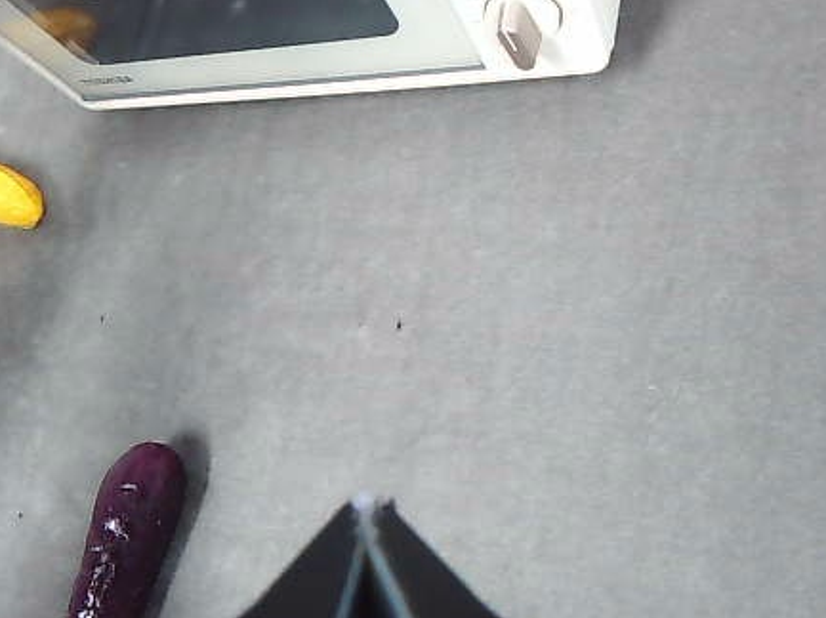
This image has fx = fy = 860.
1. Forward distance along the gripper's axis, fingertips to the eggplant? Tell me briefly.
About 27.9 centimeters, forward only.
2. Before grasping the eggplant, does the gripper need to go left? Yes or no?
Yes.
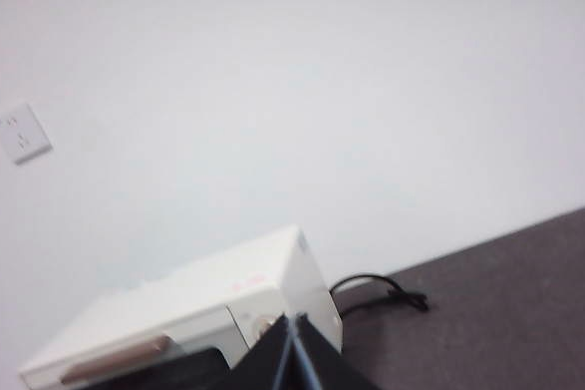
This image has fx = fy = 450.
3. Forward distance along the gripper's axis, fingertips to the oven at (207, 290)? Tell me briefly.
About 37.0 centimeters, forward only.
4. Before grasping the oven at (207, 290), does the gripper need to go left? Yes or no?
Yes.
